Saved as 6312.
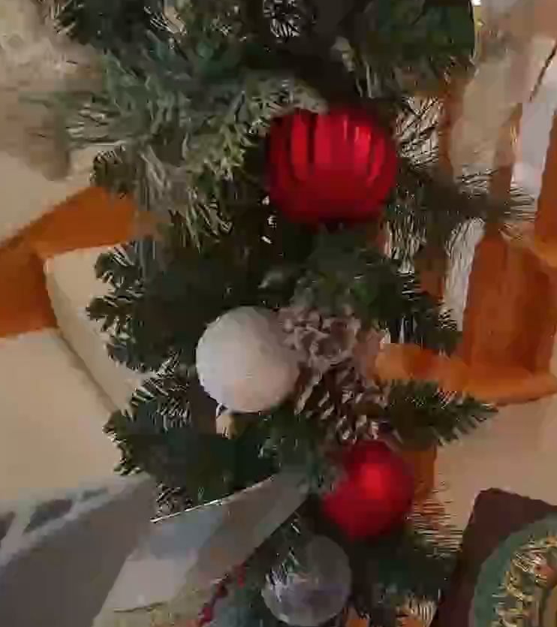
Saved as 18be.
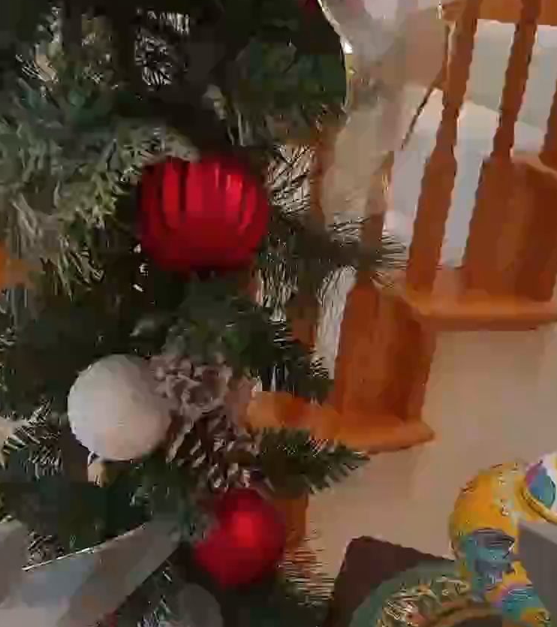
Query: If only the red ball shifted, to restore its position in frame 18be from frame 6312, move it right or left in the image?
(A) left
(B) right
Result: (A)
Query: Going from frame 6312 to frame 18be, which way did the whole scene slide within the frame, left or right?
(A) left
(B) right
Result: (A)
